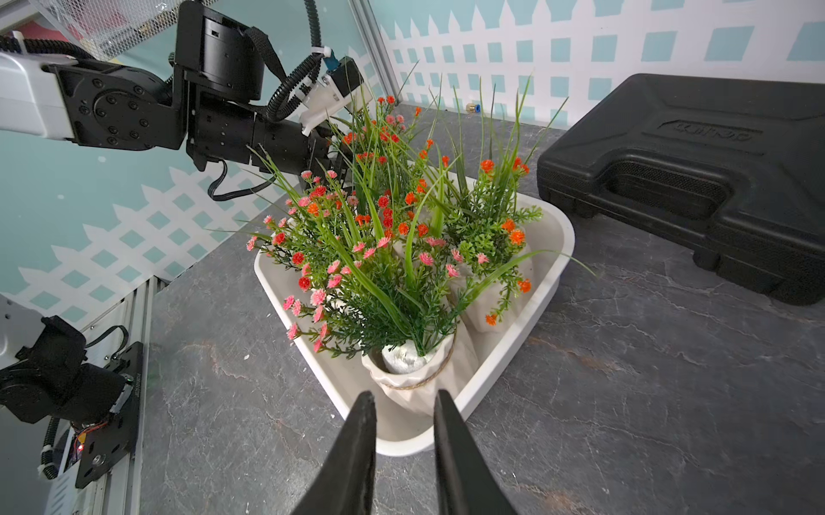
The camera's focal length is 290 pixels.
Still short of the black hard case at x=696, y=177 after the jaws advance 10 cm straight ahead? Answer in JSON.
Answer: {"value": true}
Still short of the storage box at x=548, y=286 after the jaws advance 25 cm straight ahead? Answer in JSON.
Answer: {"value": false}
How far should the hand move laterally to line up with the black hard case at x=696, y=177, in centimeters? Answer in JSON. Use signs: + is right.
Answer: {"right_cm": 24.8}
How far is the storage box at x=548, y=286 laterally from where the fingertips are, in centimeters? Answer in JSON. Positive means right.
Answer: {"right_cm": 10.9}
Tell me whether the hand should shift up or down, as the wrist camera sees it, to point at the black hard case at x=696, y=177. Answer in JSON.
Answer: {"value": "up"}
